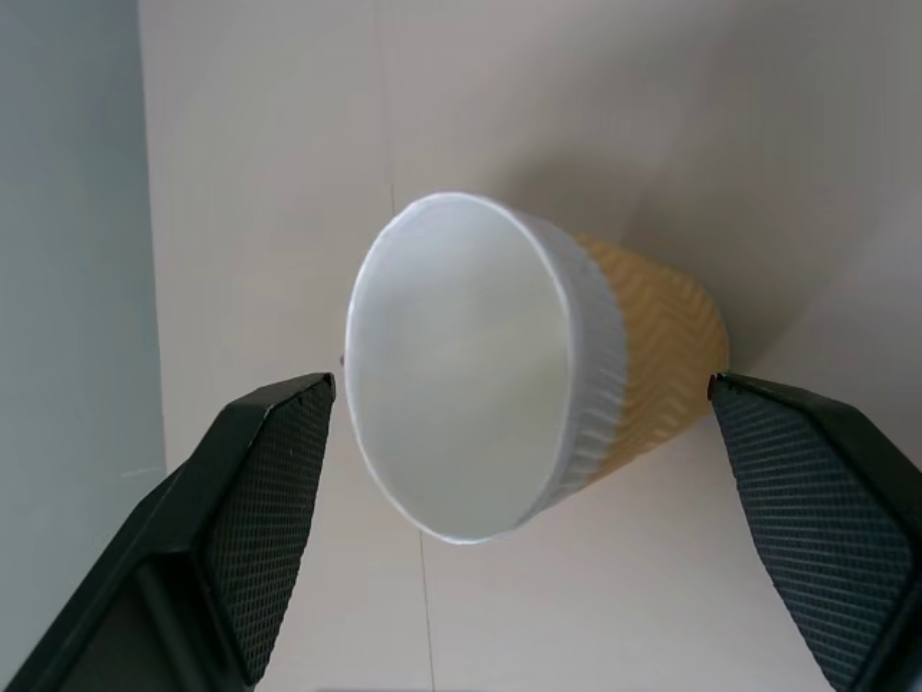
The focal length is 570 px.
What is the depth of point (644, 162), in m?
0.179
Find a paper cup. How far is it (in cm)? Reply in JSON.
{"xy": [463, 407], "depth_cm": 14.8}
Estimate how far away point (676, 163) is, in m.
0.172
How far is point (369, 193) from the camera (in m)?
0.289
